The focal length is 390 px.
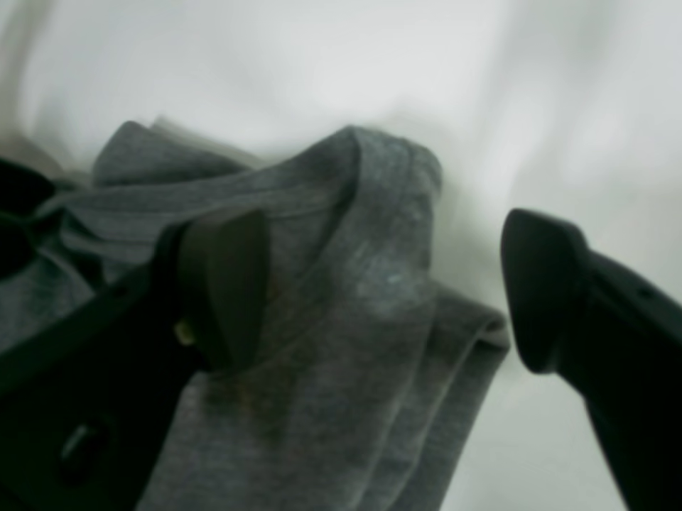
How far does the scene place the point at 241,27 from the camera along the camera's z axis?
0.22 m

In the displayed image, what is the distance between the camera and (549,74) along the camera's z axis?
0.16 meters

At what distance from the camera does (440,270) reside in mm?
159

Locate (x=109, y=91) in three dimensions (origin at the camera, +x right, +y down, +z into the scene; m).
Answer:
(-0.138, -0.098, 0.248)

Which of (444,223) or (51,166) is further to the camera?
(51,166)

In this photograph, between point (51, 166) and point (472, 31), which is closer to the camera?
point (472, 31)

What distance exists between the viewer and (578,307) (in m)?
0.07

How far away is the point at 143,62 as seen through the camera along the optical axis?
24.4 cm

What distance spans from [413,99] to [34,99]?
0.807 ft

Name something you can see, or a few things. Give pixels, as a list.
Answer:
- shirt [353,304]

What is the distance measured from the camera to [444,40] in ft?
0.60

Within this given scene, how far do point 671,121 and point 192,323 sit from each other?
0.622ft

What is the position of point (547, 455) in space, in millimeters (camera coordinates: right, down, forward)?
(81, 79, 144)

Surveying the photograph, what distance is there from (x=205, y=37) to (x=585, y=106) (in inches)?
8.11

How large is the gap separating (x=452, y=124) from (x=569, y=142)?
0.168ft

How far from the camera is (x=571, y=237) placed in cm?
7.4

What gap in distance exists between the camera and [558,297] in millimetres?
76
